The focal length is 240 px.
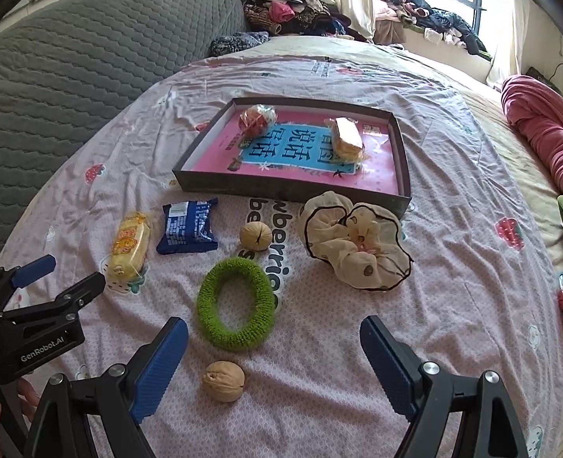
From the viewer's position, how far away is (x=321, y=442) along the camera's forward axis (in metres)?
0.124

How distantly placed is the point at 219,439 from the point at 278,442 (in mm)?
46

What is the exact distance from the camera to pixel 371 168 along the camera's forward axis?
0.317m

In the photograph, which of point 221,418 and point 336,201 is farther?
point 336,201

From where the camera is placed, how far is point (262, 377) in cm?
16.0

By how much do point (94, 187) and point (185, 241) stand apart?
0.877ft

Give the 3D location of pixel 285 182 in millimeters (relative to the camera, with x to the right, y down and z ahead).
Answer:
(4, -53, 272)

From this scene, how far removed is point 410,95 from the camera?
0.483m

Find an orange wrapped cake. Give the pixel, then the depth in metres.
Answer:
(347, 138), 0.316 metres

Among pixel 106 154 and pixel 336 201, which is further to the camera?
pixel 106 154

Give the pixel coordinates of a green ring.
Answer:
(236, 303)

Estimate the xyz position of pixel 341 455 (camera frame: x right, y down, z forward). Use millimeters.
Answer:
(48, 168, 116)

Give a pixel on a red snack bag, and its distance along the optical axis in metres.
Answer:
(257, 119), 0.336 metres

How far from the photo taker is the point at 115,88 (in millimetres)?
563

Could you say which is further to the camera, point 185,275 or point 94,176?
point 94,176

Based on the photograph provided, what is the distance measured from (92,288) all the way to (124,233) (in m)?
0.111

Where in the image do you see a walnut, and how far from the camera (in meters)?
[255, 236], 0.232 meters

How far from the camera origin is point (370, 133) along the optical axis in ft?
1.217

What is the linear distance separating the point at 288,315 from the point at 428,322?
0.130 metres

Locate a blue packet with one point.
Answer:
[188,227]

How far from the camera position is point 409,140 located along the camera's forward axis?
35.8 centimetres

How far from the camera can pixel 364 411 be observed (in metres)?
0.137

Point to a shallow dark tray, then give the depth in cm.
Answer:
(402, 151), 30.3 cm
